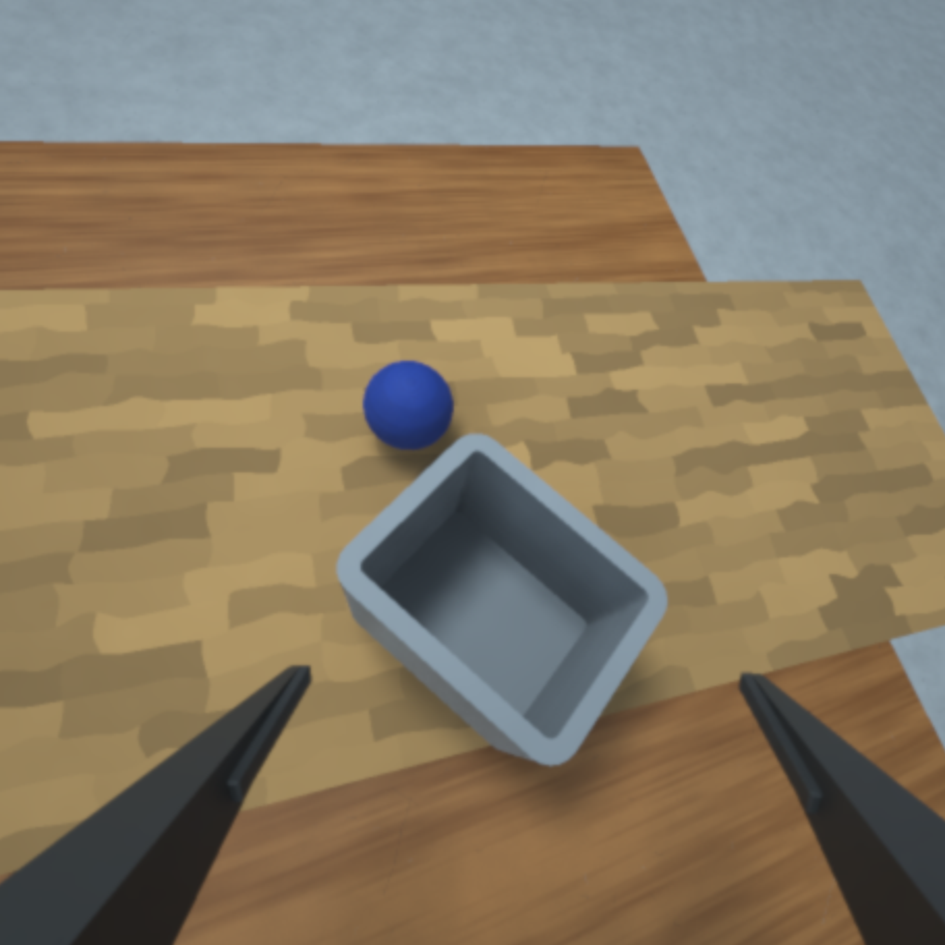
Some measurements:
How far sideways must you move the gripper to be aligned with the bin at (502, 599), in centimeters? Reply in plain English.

The lateral move that lines the hand up with the bin at (502, 599) is 1 centimeter left.

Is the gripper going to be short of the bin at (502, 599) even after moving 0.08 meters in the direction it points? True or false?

true

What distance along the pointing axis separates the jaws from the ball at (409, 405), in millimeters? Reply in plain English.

The approach depth from the fingertips to the ball at (409, 405) is about 125 millimeters.

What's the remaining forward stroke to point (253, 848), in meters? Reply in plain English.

Depth-wise, along the approach, point (253, 848) lies in front of the fingers by 0.04 meters.

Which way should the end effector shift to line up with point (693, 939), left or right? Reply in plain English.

The side of the gripper that point (693, 939) is on is the right.

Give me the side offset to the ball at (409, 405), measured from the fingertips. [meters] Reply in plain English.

To be in line with the ball at (409, 405), the fingertips should slide 0.05 meters left.

